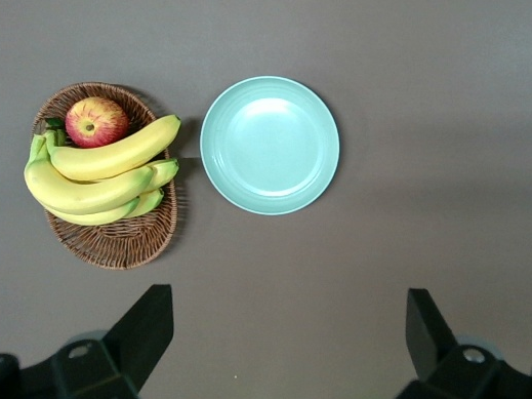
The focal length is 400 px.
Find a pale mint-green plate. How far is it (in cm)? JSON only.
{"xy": [270, 141], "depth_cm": 58.0}
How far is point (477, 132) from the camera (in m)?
0.57
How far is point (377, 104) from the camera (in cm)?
56.8
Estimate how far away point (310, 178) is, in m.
0.58
